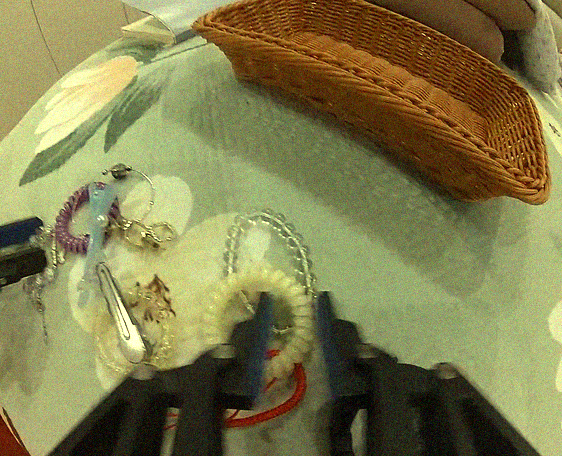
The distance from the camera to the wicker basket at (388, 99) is 4.7 inches.
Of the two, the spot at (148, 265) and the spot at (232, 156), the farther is the spot at (232, 156).
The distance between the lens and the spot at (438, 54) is 7.9 inches.
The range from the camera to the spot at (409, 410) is 2.0 inches.
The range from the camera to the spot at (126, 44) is 11.2 inches.
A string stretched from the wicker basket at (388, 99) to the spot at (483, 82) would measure 7.4 inches.
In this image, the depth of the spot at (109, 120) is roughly 7.7 inches.
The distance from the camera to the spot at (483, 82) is 7.3 inches.
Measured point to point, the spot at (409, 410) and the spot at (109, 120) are 11.1 inches apart.
